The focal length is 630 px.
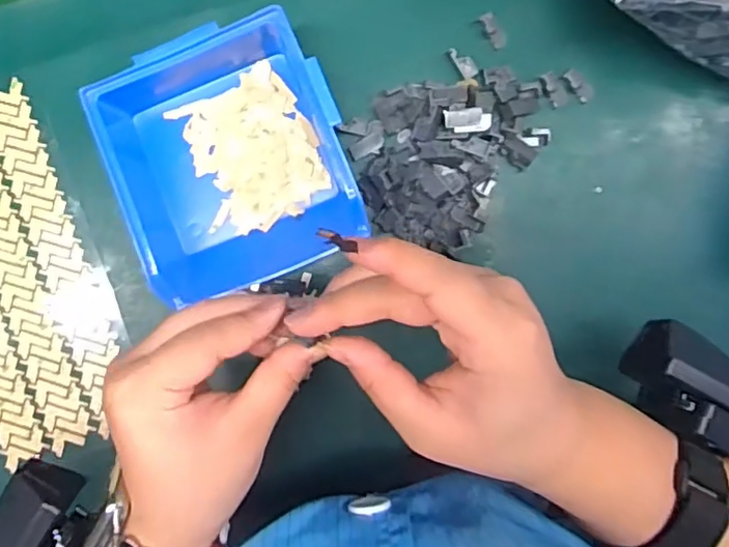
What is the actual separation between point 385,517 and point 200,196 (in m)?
0.21

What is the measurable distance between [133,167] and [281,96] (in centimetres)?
10.4

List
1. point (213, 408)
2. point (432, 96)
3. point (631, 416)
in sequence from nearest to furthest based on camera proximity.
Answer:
1. point (213, 408)
2. point (631, 416)
3. point (432, 96)

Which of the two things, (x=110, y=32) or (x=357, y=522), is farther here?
(x=110, y=32)

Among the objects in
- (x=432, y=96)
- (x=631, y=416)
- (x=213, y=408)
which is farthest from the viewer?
(x=432, y=96)

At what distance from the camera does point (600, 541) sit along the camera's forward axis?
1.007 feet

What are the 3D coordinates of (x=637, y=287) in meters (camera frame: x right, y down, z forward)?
(0.161, 0.006, 0.406)

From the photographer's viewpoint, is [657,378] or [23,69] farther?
[23,69]

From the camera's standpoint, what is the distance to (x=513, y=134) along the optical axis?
387 mm

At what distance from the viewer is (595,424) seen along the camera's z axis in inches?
11.20

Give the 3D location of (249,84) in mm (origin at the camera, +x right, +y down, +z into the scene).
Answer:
(-72, -119, 382)

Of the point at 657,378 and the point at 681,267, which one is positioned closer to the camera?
the point at 657,378

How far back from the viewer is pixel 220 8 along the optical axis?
38.4 cm

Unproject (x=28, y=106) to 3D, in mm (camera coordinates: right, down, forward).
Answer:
(-220, -110, 384)

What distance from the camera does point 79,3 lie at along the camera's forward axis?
0.37m

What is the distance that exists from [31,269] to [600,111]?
370mm

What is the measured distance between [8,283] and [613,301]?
0.38m

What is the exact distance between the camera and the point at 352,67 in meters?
0.39

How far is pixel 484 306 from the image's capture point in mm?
238

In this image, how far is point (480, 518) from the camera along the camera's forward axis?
29.3 centimetres

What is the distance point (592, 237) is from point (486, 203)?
69 mm

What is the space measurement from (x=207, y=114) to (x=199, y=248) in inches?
3.33

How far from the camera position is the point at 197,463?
25.9 cm
